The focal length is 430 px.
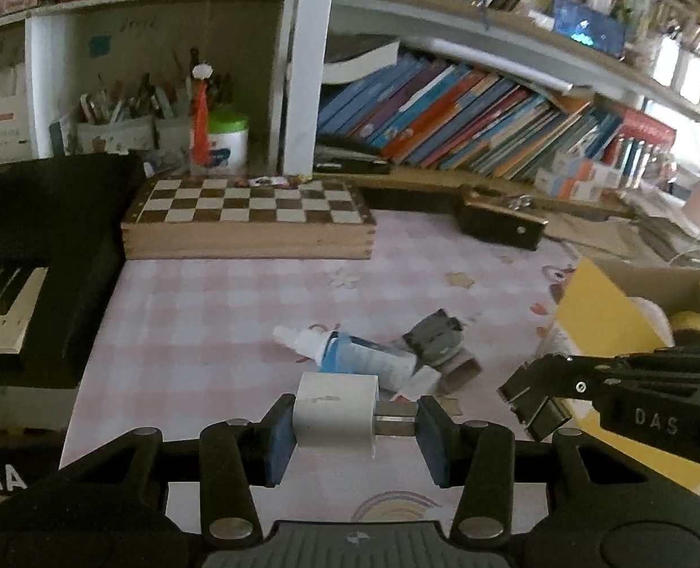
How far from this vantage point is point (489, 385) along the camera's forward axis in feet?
1.17

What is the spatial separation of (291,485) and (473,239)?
449 mm

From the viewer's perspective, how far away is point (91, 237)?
395mm

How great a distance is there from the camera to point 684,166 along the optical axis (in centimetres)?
75.5

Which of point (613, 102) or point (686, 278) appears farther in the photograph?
point (613, 102)

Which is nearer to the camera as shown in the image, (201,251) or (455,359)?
(455,359)

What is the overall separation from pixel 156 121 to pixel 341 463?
0.63 meters

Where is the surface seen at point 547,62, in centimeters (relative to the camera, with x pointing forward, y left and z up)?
(70.3, -39.0, 44.9)

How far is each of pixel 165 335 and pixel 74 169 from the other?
32.5cm

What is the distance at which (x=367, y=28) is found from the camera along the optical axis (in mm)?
673

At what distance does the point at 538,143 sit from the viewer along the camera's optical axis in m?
0.69

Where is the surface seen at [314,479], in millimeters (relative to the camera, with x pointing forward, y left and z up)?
(261, 24, -129)

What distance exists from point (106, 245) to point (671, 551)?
48.0cm

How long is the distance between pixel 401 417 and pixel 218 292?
0.32 meters

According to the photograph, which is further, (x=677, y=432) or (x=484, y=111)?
(x=484, y=111)

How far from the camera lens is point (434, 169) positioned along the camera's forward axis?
2.304 feet

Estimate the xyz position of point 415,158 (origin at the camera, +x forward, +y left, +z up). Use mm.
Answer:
(687, -109, 211)

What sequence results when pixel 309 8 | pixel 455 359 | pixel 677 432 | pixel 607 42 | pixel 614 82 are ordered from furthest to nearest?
1. pixel 614 82
2. pixel 607 42
3. pixel 309 8
4. pixel 455 359
5. pixel 677 432

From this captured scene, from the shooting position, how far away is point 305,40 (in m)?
0.47

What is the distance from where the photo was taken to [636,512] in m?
0.05

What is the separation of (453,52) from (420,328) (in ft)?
1.47

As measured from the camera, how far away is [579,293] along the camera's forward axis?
338mm

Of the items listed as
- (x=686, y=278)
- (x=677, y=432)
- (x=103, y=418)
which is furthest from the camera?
(x=686, y=278)
